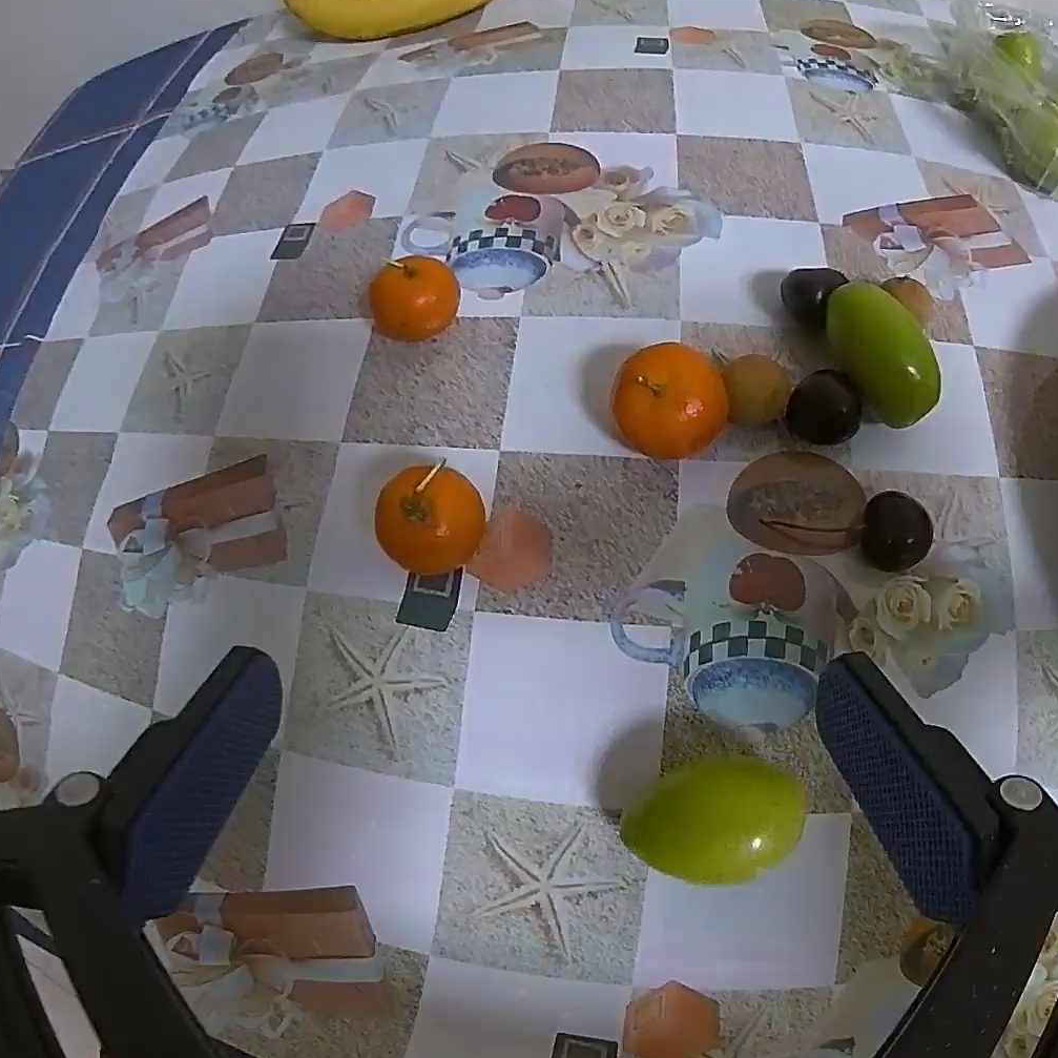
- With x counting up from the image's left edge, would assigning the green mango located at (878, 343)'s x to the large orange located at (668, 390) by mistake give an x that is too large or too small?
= too large
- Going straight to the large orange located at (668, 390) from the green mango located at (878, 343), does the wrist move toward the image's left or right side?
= left
